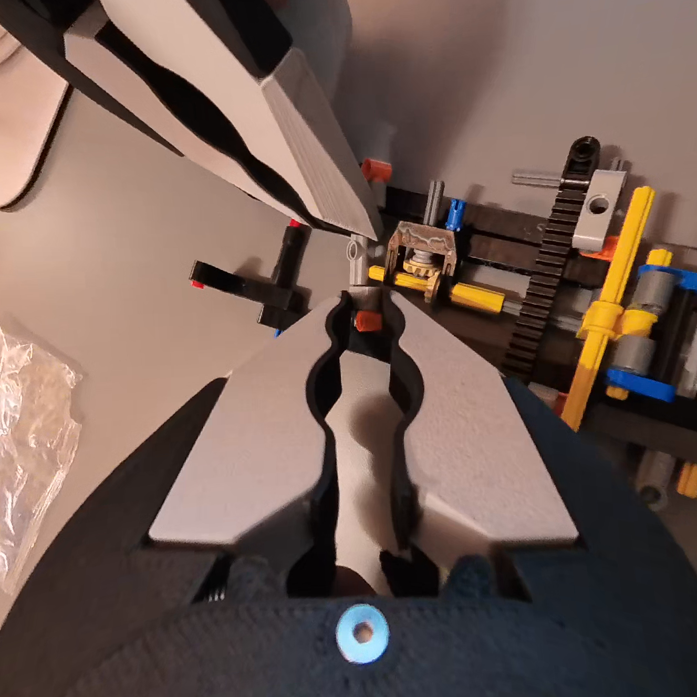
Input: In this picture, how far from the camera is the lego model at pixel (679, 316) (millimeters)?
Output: I'd estimate 106 millimeters.
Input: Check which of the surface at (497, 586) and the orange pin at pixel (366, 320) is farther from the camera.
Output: The orange pin at pixel (366, 320) is farther.
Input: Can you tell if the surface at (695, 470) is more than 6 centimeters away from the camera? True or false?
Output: True.
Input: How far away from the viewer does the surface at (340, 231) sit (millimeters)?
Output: 152 millimeters from the camera.
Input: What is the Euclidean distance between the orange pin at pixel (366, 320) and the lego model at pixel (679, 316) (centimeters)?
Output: I get 8.9 centimeters.
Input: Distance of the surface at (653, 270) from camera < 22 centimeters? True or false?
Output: True.
